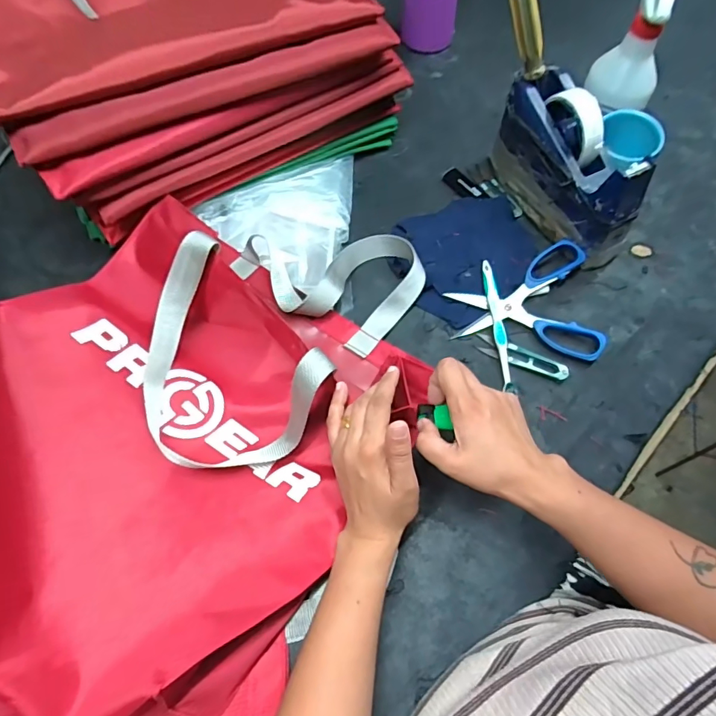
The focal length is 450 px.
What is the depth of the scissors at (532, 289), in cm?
50.1
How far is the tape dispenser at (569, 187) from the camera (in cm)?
51.7
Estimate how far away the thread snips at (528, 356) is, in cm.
48.9
